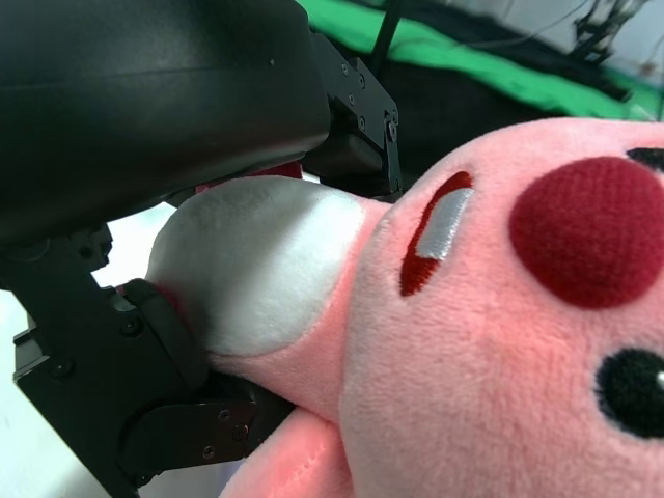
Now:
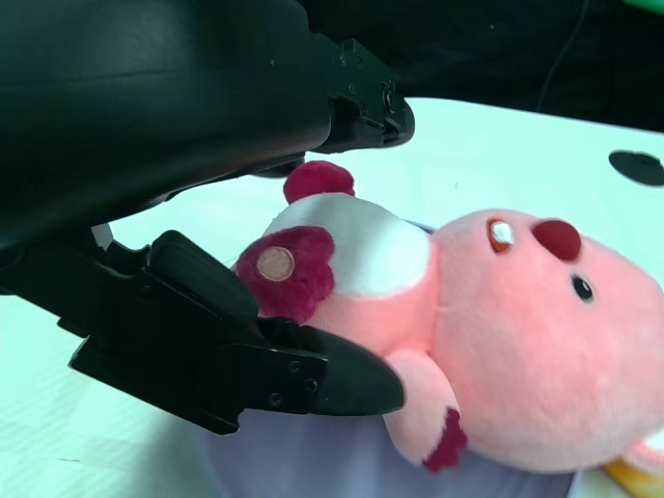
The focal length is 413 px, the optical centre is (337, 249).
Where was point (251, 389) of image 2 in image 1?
on the gripper
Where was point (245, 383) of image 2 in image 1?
on the gripper
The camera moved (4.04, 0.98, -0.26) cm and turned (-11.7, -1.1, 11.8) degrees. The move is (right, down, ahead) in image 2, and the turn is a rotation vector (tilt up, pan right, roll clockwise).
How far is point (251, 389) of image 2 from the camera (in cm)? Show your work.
Match in image 1: it moves with the camera, so can't triangulate
Depth by eye ≈ 9.7 cm
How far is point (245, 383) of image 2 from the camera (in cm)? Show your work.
Match in image 1: it moves with the camera, so can't triangulate
Depth by eye ≈ 9.6 cm
